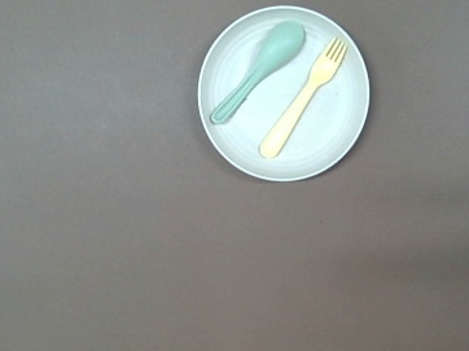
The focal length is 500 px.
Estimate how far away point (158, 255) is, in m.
0.65
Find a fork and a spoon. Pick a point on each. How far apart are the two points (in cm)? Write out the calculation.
Fork: at (302, 99), depth ≈ 59.8 cm
Spoon: at (259, 64), depth ≈ 59.0 cm
Difference in the image plane ≈ 6.4 cm
Depth difference = 59.8 − 59.0 = 0.8 cm
Straight-line distance = √(difference in the image plane² + depth difference²) = √(6.4² + 0.8²) = 6.4 cm
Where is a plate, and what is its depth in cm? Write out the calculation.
Location: (337, 126)
Edges: (283, 7), (283, 181)
Size in pixels = 181 − 7 = 174 px
Actual size ≈ 20.2 cm
Depth = focal length × actual size ÷ size in pixels = 500 × 20.2 ÷ 174 = 58.0 cm
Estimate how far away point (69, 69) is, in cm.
60.7
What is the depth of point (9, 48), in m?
0.60
